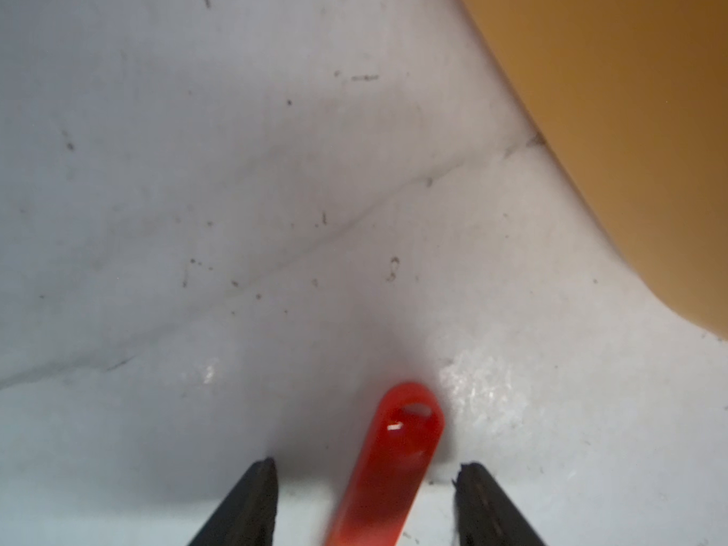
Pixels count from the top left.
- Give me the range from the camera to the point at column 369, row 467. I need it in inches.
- 3.6 inches
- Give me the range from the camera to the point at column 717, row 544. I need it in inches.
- 4.7 inches
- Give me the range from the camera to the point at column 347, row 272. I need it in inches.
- 3.4 inches
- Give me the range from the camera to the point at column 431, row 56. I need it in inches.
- 3.0 inches
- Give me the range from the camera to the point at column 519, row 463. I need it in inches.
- 4.1 inches
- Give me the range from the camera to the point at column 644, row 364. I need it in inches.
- 3.9 inches
